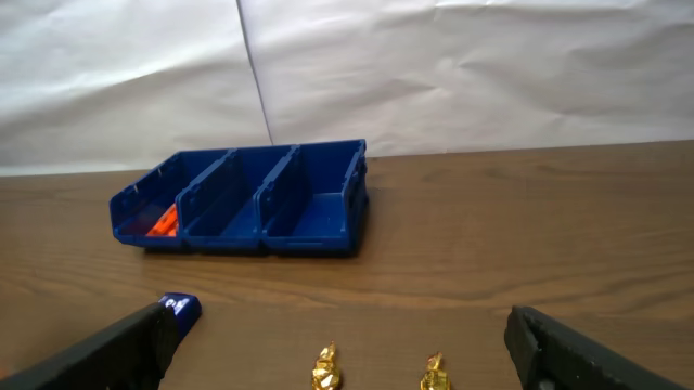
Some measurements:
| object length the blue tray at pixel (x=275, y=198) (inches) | 12.4 |
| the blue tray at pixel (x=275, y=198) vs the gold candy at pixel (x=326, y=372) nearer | gold candy |
